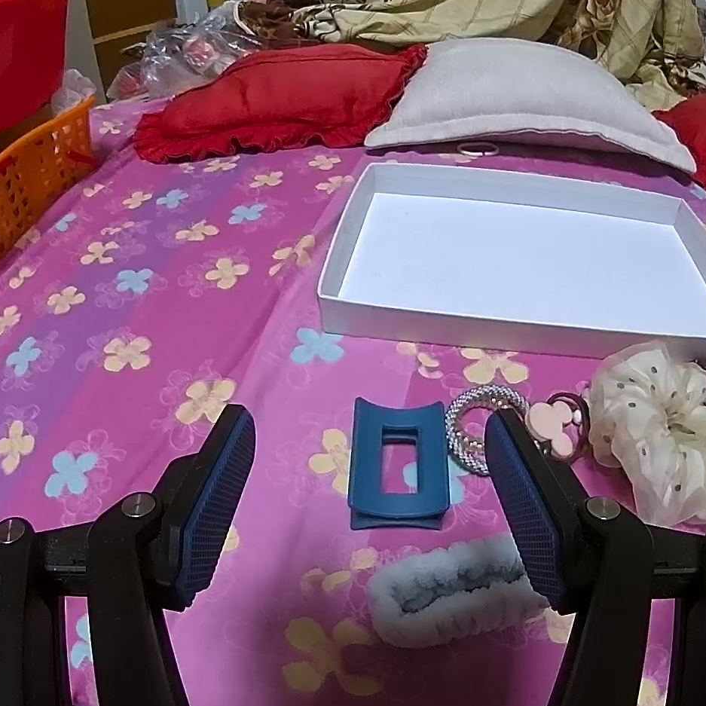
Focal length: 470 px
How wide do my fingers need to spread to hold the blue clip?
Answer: About 46 millimeters
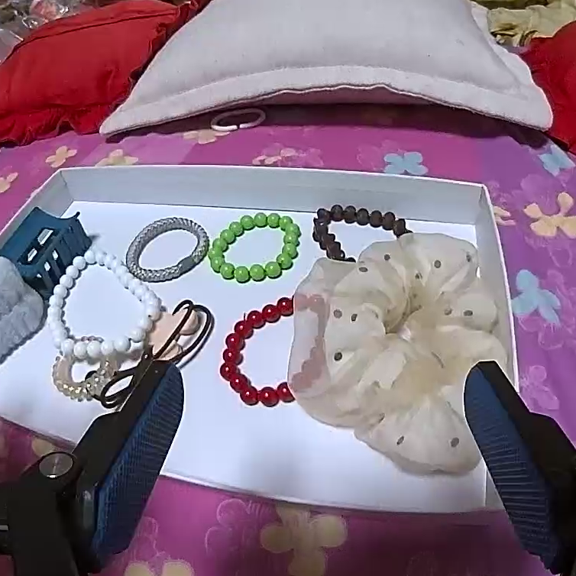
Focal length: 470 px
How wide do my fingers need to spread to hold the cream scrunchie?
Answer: About 98 millimeters
